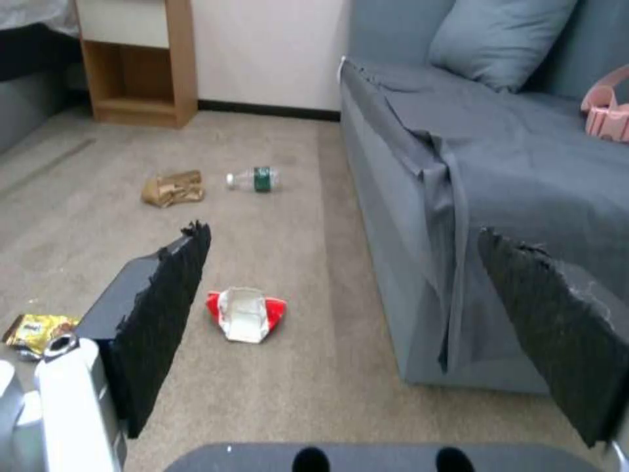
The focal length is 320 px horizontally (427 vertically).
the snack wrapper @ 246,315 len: 13.8 cm
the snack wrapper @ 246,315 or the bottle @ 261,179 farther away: the bottle
